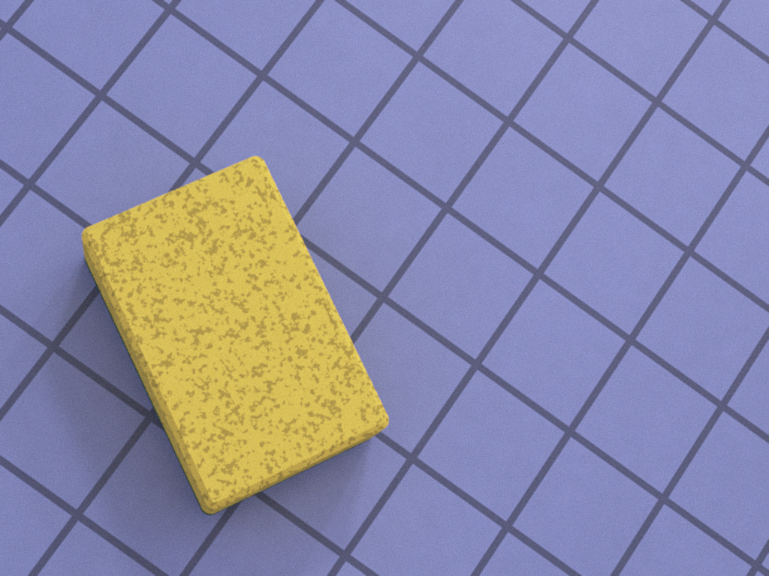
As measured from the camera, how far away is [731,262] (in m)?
0.60

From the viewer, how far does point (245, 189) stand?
536 mm

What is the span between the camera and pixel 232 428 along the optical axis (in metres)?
0.52

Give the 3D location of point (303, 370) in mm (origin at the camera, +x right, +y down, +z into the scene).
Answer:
(-26, 27, 527)

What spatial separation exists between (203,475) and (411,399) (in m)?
0.09

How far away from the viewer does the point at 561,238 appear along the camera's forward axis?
1.934 ft

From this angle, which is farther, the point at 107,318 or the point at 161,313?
the point at 107,318

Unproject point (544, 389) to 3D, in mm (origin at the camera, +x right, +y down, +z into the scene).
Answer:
(57, 36, 577)

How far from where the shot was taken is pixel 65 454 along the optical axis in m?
0.55

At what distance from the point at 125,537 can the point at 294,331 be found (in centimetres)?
9.2

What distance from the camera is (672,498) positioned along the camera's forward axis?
577mm

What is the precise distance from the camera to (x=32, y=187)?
56.3cm

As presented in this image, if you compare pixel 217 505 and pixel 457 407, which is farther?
pixel 457 407

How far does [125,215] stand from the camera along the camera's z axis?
528mm

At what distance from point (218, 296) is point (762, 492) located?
21.1 centimetres

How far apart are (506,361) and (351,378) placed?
73 millimetres

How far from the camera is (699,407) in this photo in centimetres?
58.5

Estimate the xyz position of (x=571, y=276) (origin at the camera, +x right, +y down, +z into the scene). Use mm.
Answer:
(68, -4, 587)

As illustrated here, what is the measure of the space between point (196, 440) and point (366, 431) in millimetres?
55

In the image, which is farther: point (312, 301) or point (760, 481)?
point (760, 481)

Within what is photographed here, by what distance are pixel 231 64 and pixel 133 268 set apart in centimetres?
9.8
